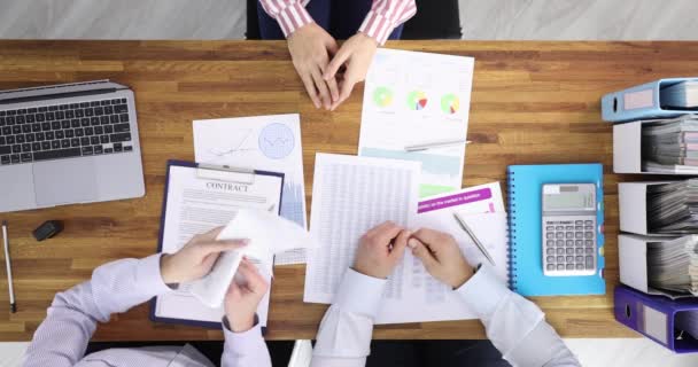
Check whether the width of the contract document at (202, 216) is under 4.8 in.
No

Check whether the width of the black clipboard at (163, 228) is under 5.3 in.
No

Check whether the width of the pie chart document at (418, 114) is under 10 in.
Yes

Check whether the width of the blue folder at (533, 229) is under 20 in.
Yes

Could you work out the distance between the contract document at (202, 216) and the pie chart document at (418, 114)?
47.0 cm

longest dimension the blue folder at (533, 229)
25.7 cm

